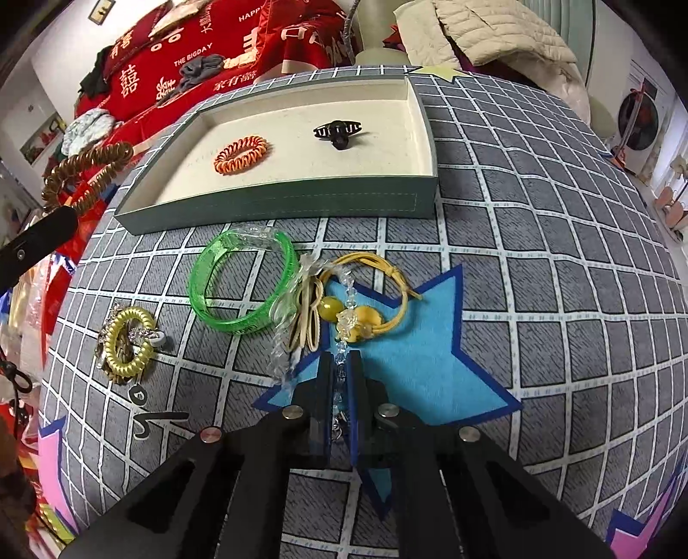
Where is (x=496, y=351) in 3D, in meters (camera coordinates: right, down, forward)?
(0.083, 0.030, 0.117)

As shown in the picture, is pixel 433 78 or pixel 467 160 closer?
pixel 467 160

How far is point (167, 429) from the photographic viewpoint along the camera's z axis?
0.124 metres

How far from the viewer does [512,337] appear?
0.390ft

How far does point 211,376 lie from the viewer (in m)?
0.137

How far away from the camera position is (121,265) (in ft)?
0.658

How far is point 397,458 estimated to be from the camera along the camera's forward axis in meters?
0.060

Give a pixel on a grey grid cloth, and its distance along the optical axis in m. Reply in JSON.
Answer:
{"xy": [538, 241], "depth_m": 0.140}

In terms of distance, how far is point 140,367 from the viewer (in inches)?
5.51

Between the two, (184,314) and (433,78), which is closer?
(184,314)

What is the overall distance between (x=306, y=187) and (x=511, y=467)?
0.163 meters

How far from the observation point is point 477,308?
0.130 metres

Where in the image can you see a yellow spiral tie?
(128,339)

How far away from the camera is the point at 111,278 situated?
0.642 feet

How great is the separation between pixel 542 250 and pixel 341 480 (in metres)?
0.182

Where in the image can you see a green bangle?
(243, 286)

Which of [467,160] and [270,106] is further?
[270,106]

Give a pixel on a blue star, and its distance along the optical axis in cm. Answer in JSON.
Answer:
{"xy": [429, 357], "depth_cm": 12.3}

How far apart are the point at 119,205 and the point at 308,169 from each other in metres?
0.201

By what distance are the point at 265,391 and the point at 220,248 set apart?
10.7 cm

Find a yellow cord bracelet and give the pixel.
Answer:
(370, 292)

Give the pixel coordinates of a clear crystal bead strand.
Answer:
(342,339)

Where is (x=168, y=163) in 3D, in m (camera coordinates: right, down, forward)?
(-0.206, -0.159, 0.247)
